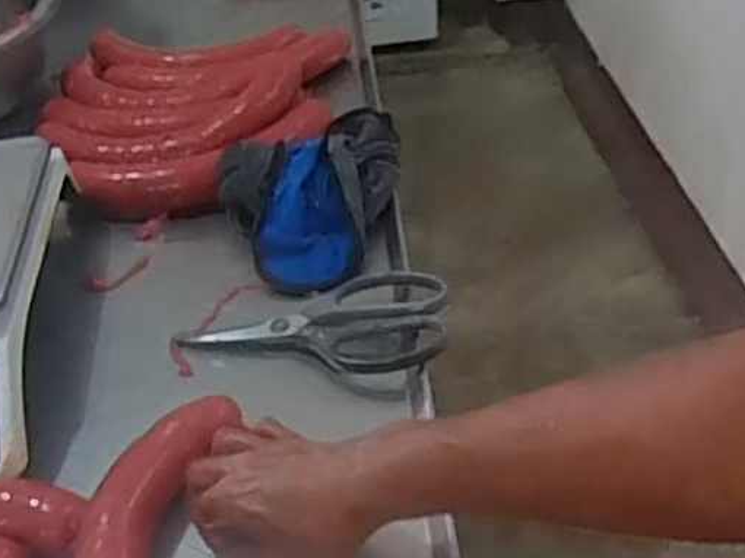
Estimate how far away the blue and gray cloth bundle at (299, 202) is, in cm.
75.2
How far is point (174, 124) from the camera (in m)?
0.869
